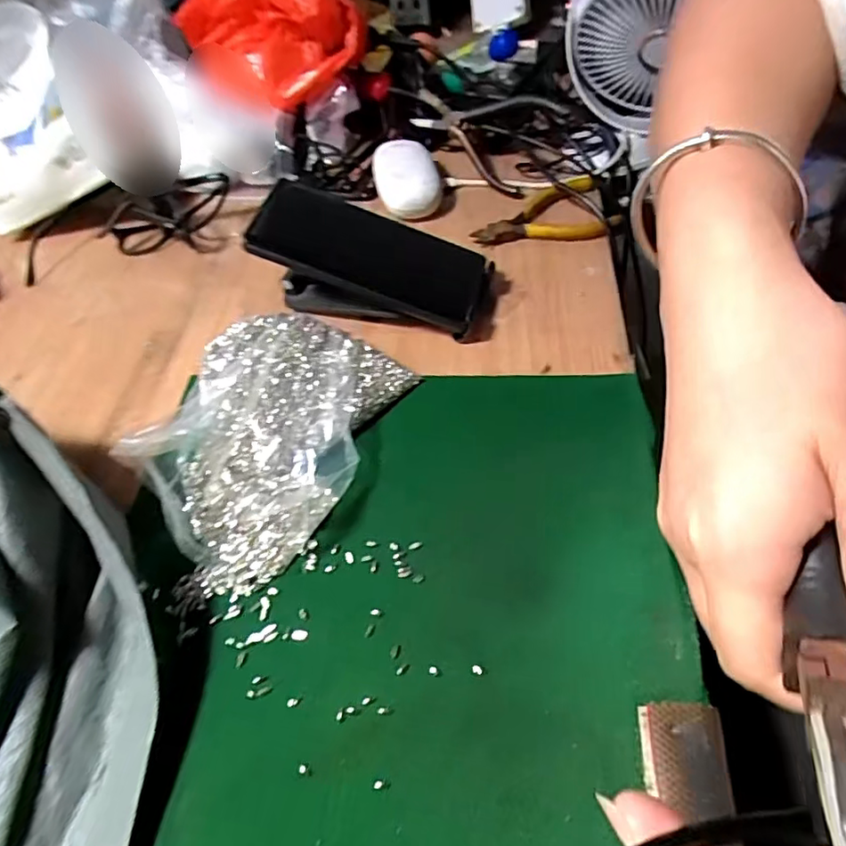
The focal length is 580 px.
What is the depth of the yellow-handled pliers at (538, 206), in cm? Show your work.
Edge pixels: (470, 234), (595, 189)
Physical span across the line of sight ≈ 11.2 cm
Span in pixels = √((595 − 470)² + (234 − 189)²) = 133 px
Distance from the camera = focal length × physical span ÷ span in pixels = 580 × 11.2 ÷ 133 = 48.8 cm
